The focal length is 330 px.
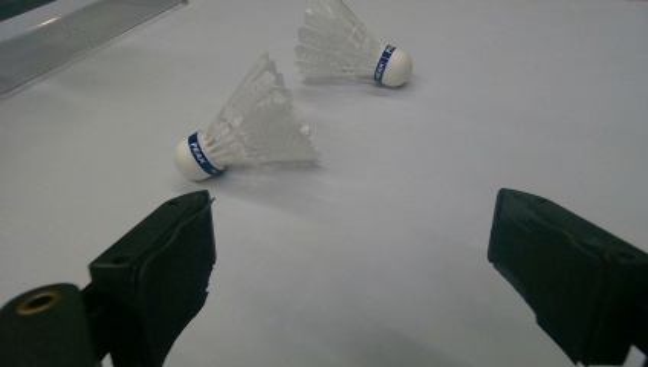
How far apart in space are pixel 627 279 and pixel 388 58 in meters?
0.20

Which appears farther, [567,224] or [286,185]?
[286,185]

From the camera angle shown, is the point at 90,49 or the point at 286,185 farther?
the point at 90,49

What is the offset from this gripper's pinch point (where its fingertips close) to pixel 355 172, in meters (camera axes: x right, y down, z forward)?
(0.009, -0.013, 0.077)

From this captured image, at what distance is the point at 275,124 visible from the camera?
0.565ft

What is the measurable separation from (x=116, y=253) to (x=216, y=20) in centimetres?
38.8

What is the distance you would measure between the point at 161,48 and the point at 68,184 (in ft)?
0.64

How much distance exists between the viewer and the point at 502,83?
0.24 meters

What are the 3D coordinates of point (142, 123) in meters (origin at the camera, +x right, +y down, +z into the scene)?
(-0.136, -0.046, 0.250)

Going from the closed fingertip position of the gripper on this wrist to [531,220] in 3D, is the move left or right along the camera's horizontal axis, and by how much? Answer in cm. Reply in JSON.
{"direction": "right", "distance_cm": 4.1}

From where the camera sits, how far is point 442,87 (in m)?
0.24

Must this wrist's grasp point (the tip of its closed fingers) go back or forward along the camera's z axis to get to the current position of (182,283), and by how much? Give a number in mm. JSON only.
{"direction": "back", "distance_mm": 41}

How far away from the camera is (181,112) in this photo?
254 mm

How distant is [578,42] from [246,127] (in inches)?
10.80

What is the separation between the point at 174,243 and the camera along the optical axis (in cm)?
6.8

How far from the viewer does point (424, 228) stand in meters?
0.16

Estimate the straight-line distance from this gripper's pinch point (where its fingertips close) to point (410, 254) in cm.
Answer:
5.5

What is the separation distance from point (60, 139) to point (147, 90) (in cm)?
7.5

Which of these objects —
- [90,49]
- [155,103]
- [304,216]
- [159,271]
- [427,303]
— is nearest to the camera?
[159,271]

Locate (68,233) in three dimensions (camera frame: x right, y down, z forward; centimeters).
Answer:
(-14.0, 2.7, 18.1)

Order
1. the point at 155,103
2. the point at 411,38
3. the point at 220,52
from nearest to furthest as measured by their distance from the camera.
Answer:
the point at 155,103 → the point at 411,38 → the point at 220,52

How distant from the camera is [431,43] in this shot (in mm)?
288

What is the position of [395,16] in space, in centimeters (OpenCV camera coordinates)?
(7.3, -17.1, 33.7)

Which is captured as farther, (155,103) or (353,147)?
(155,103)

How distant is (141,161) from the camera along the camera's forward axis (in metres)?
0.22

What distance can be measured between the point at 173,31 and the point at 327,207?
32.2cm

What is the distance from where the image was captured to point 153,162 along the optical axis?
215mm
